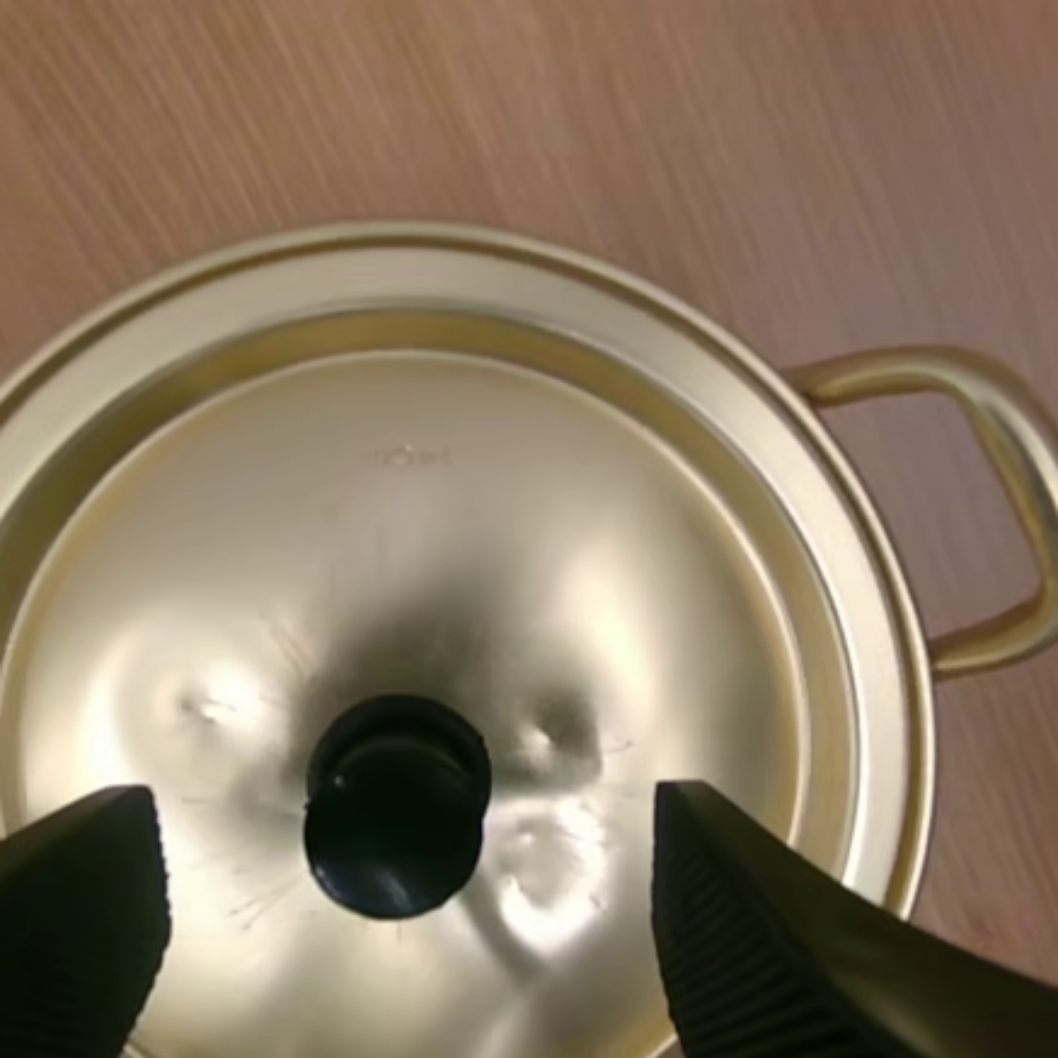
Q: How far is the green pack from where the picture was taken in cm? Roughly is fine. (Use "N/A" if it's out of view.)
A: N/A
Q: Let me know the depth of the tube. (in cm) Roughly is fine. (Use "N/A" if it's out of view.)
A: N/A
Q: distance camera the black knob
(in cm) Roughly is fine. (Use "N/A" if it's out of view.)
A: 12 centimeters
